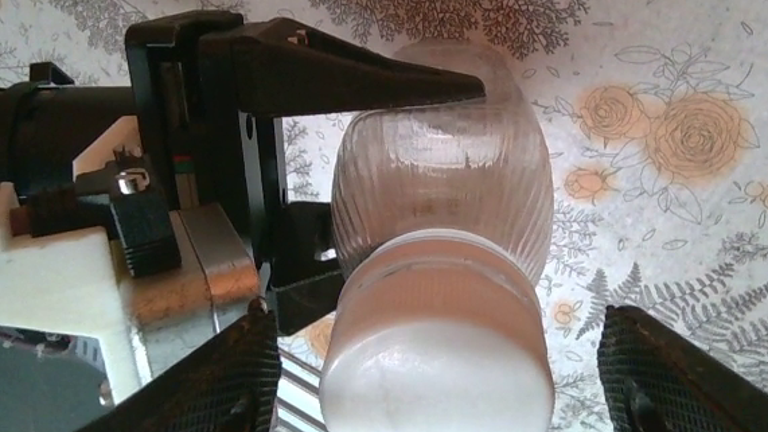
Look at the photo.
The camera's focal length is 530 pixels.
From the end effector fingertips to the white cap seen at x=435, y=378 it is 0.4 in.
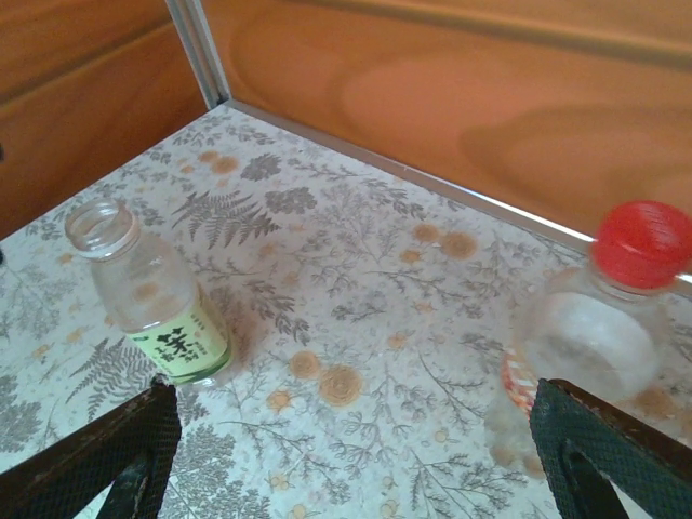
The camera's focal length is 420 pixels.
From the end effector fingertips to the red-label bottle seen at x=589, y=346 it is 5.1 in.
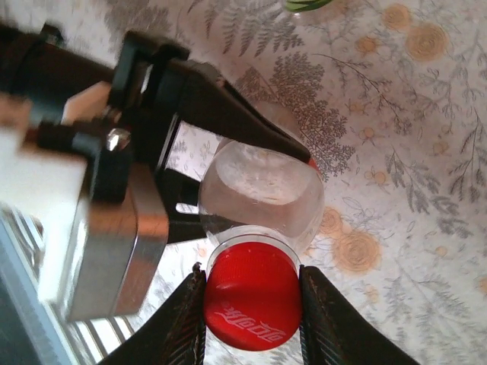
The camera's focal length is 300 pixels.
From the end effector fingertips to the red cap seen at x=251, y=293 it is 0.5 in.
